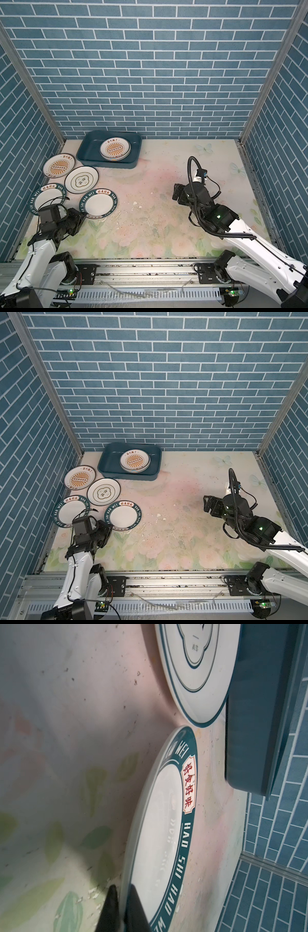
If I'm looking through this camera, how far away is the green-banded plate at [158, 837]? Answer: 6.7 inches.
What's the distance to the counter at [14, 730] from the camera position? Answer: 2.6 inches.
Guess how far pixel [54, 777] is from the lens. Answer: 3.3 inches.
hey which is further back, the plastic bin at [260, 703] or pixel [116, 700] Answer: The plastic bin at [260, 703].
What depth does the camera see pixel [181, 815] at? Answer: 8.3 inches.
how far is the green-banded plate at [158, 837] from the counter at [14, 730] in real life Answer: 5.6 inches.
